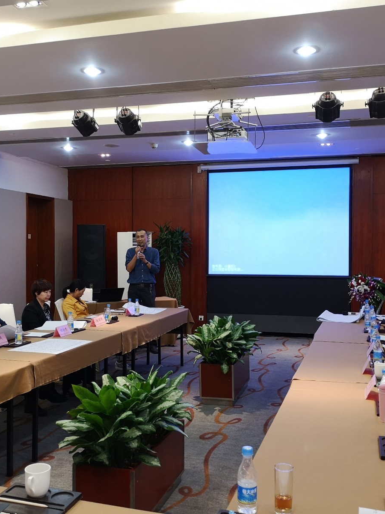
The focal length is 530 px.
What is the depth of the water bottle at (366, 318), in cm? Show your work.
Opposite edges: (366, 299), (366, 332)
Physical span ≈ 33.2 cm
Span in pixels = 332 - 299 = 33 px
Distance from the camera = focal length * physical span / span in pixels = 530 * 33.2 / 33 = 533.2 cm
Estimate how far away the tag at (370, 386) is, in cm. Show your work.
Opposite edges: (374, 375), (374, 400)
Physical span ≈ 13.0 cm
Span in pixels = 400 - 375 = 25 px
Distance from the camera = focal length * physical span / span in pixels = 530 * 13.0 / 25 = 275.6 cm
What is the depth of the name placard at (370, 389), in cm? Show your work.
Opposite edges: (372, 376), (369, 399)
Physical span ≈ 12.2 cm
Span in pixels = sqrt((372 - 369)^2 + (399 - 376)^2) = 23 px
Distance from the camera = focal length * physical span / span in pixels = 530 * 12.2 / 23 = 281.1 cm
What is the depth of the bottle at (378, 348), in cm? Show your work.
Opposite edges: (377, 335), (377, 361)
Physical span ≈ 17.7 cm
Span in pixels = 361 - 335 = 26 px
Distance from the camera = focal length * physical span / span in pixels = 530 * 17.7 / 26 = 360.8 cm
